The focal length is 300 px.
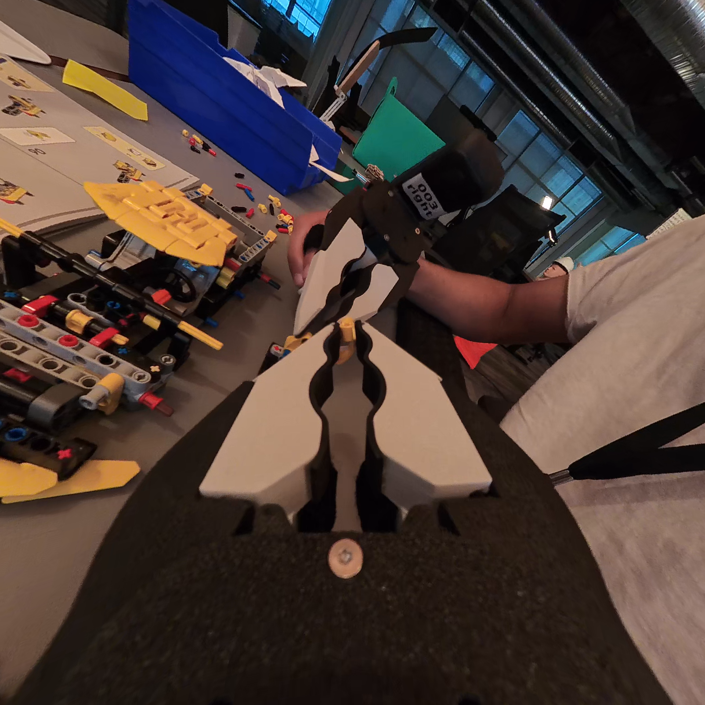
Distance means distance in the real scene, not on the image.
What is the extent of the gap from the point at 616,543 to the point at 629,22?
576.4 centimetres

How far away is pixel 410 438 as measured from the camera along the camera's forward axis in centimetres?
7.6

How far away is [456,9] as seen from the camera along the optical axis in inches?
191.12

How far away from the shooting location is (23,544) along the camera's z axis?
0.10 metres

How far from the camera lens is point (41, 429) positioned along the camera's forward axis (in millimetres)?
114

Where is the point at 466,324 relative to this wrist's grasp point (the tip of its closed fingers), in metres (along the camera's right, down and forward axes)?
(0.164, -0.027, 0.274)

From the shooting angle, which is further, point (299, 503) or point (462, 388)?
point (462, 388)

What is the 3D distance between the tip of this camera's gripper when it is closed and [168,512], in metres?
0.11

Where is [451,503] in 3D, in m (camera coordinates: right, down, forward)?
(0.021, 0.032, 0.062)

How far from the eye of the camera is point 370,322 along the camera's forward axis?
14.54 inches

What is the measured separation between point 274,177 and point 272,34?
6.15 m

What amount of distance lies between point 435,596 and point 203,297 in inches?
8.13

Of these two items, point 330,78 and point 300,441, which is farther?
point 330,78

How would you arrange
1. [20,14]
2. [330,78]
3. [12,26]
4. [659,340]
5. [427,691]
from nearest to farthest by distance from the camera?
[427,691], [659,340], [12,26], [20,14], [330,78]

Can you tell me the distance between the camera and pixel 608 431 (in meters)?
0.25

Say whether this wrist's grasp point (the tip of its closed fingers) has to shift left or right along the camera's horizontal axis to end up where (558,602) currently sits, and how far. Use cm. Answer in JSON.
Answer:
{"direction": "right", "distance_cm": 3.1}

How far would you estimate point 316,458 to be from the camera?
0.07m

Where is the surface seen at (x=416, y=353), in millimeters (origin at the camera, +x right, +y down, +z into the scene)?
(72, 1, 336)

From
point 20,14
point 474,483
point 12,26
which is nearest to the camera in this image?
point 474,483

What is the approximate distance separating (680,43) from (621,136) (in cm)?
301.6

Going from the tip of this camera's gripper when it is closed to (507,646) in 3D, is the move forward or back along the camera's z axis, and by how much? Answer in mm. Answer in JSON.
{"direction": "back", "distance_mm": 112}

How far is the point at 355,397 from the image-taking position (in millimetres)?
260

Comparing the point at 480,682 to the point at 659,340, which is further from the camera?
the point at 659,340

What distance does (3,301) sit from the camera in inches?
4.98

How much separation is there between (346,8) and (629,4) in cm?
449.5

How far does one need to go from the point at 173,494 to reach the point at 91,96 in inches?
19.75

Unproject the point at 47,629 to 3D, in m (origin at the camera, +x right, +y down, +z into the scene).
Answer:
(-0.099, 0.090, 0.096)
